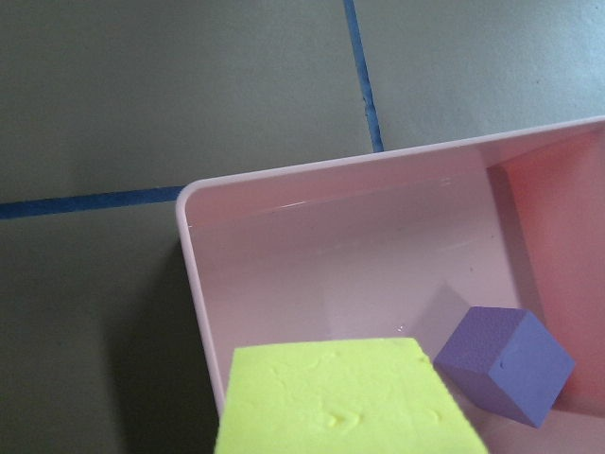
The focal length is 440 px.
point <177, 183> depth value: 311mm
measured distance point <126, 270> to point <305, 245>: 128mm
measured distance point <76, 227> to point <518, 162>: 365mm
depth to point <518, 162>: 397mm
